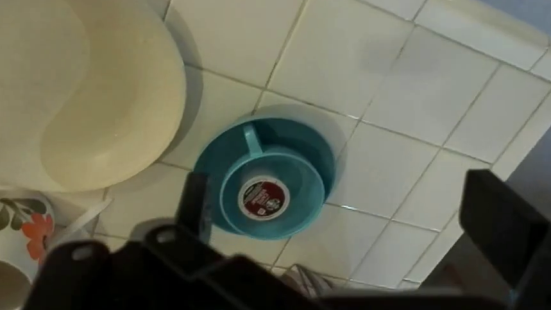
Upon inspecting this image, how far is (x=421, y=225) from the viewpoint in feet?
1.983

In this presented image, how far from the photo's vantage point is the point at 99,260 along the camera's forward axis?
0.104 metres

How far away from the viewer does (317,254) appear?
60.2 centimetres

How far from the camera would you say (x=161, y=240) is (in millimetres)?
113

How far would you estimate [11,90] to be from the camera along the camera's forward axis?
39.6 centimetres

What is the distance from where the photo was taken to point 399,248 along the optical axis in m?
0.624

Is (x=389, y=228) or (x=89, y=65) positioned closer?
(x=89, y=65)

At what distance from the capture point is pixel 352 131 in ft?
1.643

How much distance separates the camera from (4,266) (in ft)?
1.405

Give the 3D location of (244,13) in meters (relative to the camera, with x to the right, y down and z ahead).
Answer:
(-0.027, -0.125, 0.407)

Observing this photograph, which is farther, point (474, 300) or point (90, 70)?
point (90, 70)

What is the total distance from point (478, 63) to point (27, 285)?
1.594 ft

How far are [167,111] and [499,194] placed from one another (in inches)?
12.92

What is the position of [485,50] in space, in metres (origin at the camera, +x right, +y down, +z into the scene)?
(0.208, -0.105, 0.477)

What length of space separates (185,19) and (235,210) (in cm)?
18.3

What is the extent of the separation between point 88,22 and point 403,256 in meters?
0.476

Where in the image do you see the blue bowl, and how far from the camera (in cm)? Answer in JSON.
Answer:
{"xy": [300, 134], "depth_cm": 45.0}

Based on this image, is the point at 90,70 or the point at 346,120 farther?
the point at 346,120

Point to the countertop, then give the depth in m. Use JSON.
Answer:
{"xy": [387, 167], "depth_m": 0.539}
